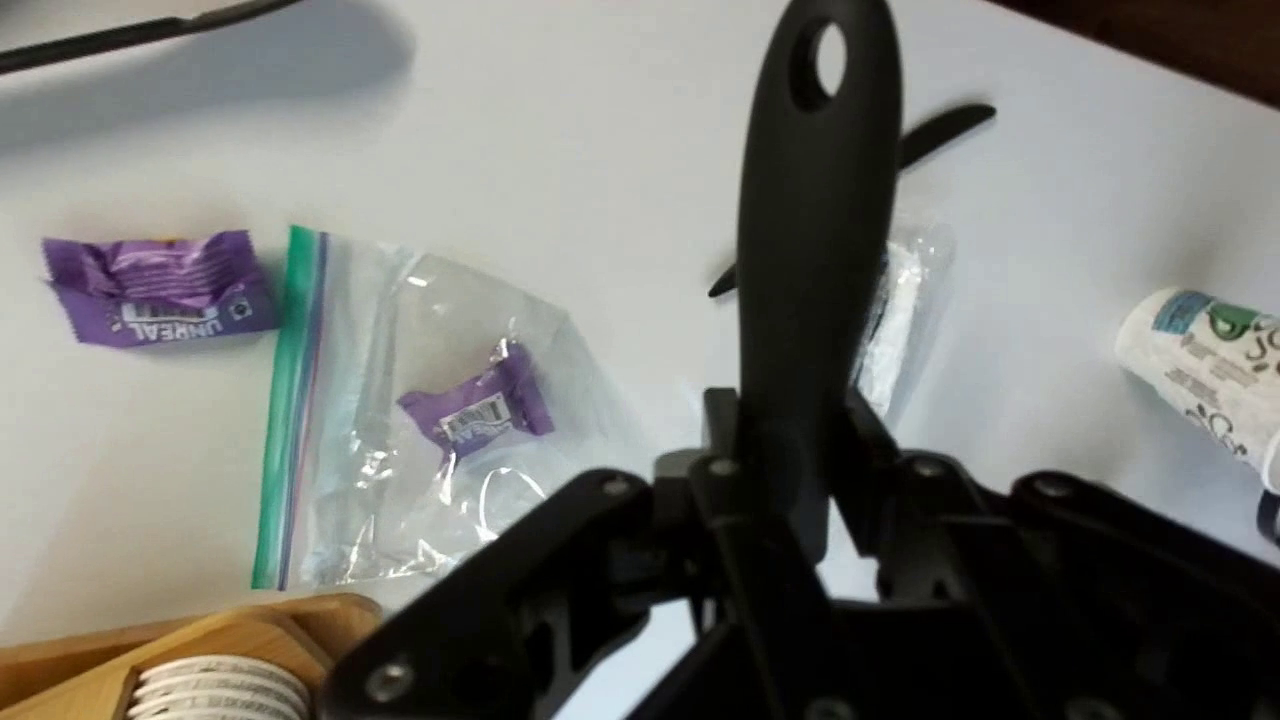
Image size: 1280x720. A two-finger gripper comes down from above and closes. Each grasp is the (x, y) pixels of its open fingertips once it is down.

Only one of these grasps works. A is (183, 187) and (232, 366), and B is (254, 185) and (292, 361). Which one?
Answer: A

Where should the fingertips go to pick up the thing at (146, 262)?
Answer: [[144, 210], [188, 355]]

